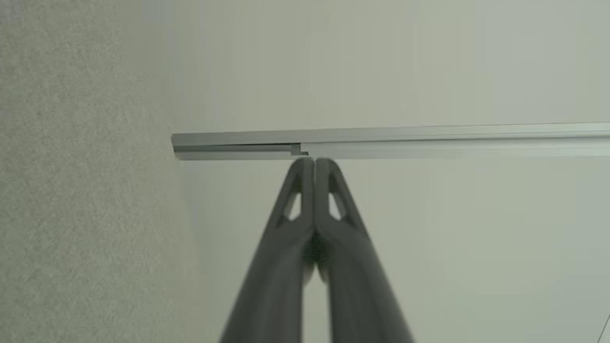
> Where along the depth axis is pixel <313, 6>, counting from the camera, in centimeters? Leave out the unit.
61.4
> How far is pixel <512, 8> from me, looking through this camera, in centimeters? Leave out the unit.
59.1
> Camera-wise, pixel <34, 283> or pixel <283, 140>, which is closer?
pixel <34, 283>
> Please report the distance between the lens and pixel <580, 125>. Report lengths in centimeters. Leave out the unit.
67.8
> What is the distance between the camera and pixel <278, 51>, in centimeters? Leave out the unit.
65.5
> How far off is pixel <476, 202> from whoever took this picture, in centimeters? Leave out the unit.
76.9
